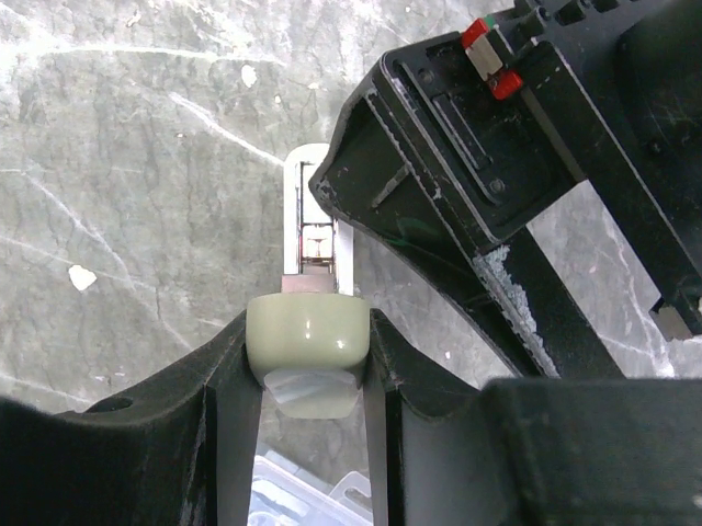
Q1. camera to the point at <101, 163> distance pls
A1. 0.181 m

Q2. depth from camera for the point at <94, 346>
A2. 0.191 m

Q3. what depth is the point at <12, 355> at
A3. 0.180 m

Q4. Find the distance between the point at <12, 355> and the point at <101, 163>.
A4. 0.083 m

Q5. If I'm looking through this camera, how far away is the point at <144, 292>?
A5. 0.196 m

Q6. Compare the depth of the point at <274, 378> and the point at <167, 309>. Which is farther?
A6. The point at <167, 309>

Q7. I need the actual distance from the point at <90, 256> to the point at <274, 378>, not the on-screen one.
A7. 0.110 m

